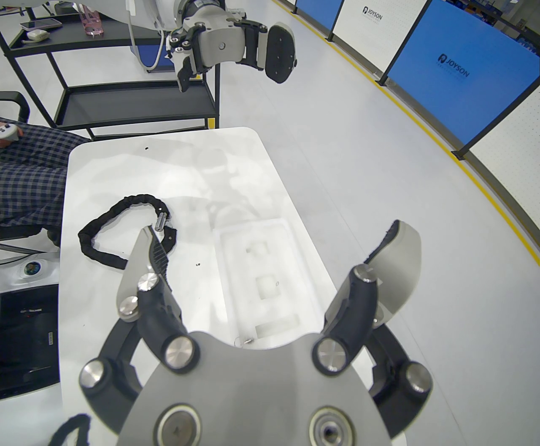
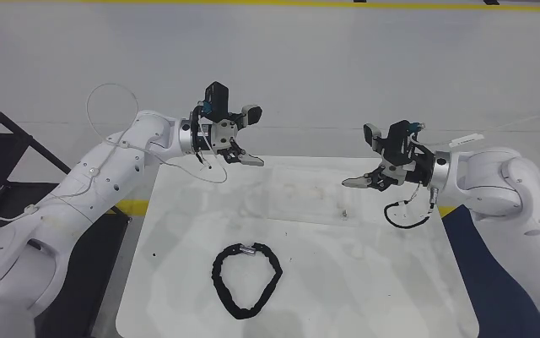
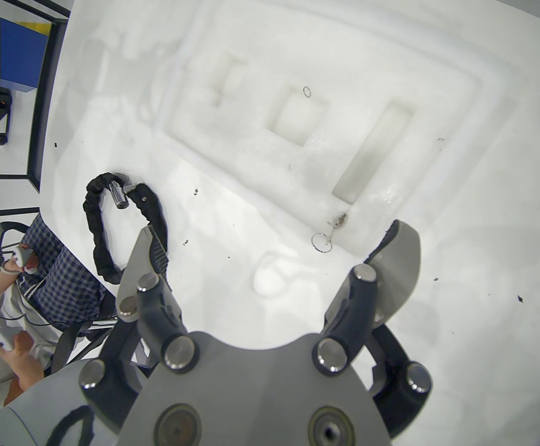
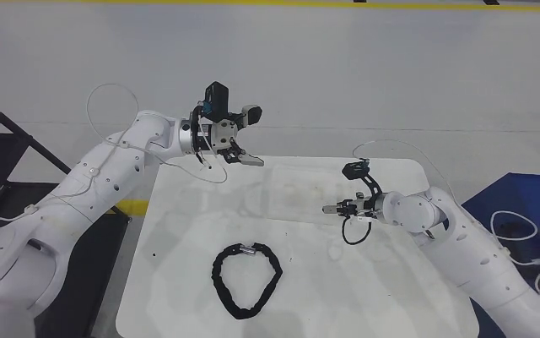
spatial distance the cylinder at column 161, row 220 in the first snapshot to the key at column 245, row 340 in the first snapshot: 329 millimeters
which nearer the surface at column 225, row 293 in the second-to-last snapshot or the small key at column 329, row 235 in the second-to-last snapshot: the small key at column 329, row 235 in the second-to-last snapshot
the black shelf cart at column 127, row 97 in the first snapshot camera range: 1030 millimeters
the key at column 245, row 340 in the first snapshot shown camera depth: 395 millimeters
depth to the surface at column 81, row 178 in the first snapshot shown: 534 millimeters
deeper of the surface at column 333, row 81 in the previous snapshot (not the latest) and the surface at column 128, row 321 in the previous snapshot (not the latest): the surface at column 333, row 81 in the previous snapshot (not the latest)
